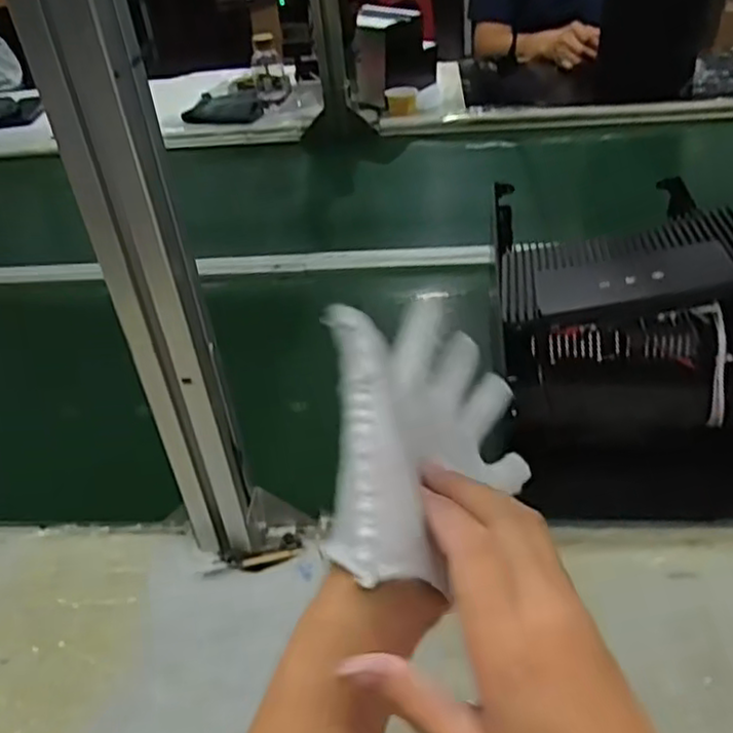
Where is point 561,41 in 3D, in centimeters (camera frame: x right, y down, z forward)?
(38.4, -64.1, 142.4)

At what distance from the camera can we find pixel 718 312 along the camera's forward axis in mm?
513

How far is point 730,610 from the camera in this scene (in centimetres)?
48.0

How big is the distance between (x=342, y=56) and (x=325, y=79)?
0.152ft

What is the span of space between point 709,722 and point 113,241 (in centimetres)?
44.6

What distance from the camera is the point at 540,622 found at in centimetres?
27.0

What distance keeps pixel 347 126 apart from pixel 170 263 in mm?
909

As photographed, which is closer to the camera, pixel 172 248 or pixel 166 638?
pixel 172 248

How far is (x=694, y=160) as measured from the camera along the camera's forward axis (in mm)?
1272

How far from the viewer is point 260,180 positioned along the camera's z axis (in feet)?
3.84

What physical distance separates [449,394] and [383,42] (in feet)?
3.44

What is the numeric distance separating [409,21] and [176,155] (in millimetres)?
479

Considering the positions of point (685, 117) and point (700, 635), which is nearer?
point (700, 635)

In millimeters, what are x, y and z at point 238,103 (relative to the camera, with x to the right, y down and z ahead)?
(-236, -487, 1333)

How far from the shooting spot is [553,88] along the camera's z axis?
4.764ft

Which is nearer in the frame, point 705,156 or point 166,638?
point 166,638

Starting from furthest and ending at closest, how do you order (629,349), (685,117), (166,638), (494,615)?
(685,117)
(629,349)
(166,638)
(494,615)

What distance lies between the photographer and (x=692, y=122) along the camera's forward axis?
1225 millimetres

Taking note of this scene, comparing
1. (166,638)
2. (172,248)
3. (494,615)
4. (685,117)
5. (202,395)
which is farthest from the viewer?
(685,117)

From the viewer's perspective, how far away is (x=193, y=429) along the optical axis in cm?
47.3

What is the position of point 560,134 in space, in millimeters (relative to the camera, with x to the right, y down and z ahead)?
(331, -396, 1235)

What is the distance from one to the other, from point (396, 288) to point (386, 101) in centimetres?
53.2

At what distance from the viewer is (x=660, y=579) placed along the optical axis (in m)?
0.50
